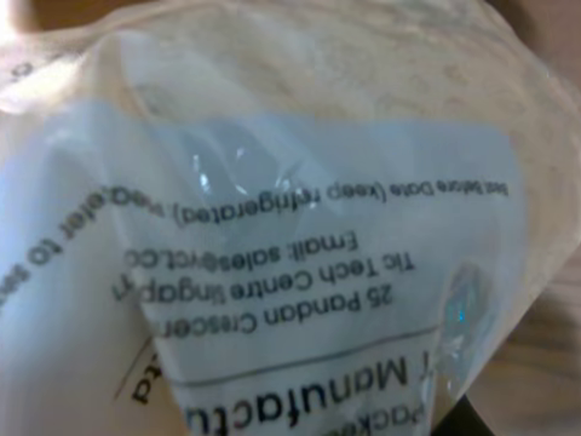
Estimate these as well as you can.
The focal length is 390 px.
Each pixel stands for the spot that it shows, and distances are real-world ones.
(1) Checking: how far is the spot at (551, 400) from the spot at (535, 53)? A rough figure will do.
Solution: ~0.11 m
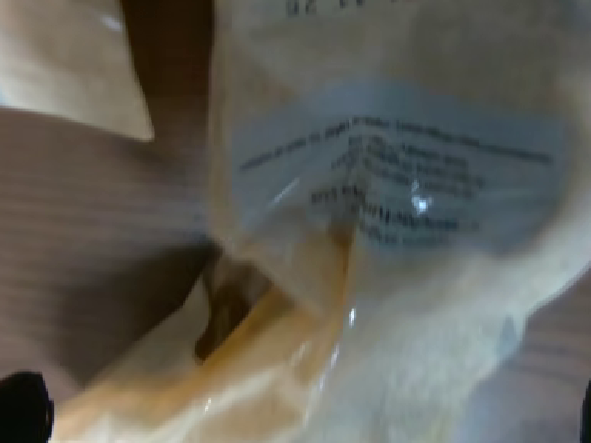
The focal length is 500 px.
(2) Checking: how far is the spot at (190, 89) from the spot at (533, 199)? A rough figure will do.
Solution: ~0.10 m
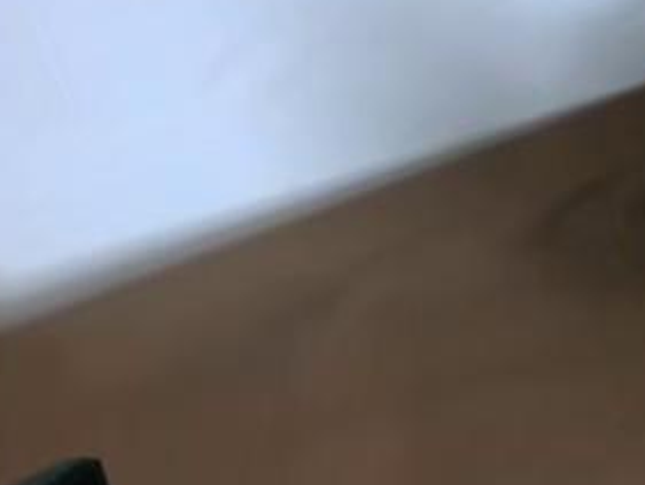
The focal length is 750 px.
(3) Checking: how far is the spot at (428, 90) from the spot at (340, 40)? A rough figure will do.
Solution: ~0.08 m
